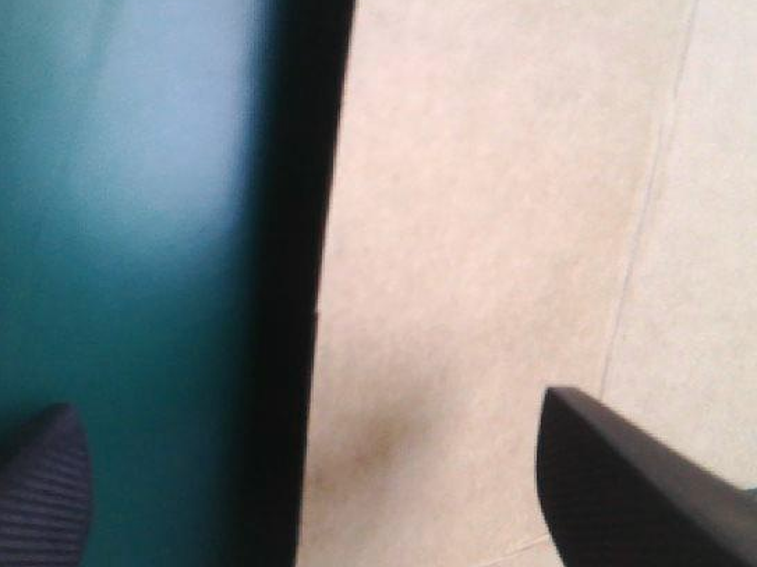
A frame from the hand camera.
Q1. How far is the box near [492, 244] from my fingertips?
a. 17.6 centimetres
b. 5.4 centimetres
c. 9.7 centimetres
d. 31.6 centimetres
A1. b

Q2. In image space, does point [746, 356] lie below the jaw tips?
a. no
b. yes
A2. a

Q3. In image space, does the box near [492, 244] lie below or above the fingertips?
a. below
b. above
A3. b

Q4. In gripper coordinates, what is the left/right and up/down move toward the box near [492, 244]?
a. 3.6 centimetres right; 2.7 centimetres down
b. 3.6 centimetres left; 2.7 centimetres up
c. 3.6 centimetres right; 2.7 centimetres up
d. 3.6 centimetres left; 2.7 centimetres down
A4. c

